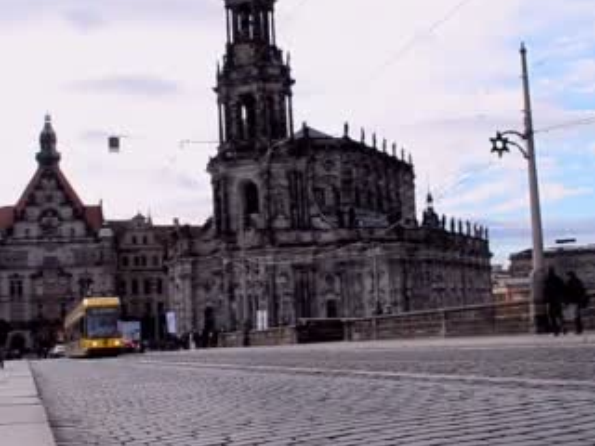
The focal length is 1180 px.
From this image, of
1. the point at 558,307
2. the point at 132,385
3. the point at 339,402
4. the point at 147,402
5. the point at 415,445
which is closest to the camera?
the point at 415,445

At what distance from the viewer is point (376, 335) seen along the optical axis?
4674 centimetres

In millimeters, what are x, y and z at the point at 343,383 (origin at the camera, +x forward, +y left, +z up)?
(12500, -482, -1701)

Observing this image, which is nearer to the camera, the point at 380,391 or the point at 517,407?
the point at 517,407

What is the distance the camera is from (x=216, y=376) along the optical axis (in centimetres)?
1732

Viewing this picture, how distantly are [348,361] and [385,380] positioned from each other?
25.1 feet

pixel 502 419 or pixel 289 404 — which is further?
pixel 289 404

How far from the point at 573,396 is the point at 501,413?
3.46ft

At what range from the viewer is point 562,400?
8.20 meters

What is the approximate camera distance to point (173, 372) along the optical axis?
825 inches

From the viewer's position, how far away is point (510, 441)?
6107 millimetres

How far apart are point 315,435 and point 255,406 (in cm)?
299

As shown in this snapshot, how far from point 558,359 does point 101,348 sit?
40.6m

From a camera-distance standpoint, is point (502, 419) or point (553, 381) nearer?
point (502, 419)

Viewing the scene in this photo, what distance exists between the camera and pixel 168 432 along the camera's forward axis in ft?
26.4

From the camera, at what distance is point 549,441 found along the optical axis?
19.7 feet

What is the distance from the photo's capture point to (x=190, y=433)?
778 centimetres

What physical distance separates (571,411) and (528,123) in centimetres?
2551

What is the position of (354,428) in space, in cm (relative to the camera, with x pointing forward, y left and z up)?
(735, -35, -128)

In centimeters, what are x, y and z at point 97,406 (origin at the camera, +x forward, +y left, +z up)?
(1173, 198, -182)

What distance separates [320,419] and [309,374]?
24.2ft

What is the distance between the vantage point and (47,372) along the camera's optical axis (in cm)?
2677

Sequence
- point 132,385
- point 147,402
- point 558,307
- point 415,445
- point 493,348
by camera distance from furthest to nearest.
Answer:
1. point 558,307
2. point 493,348
3. point 132,385
4. point 147,402
5. point 415,445
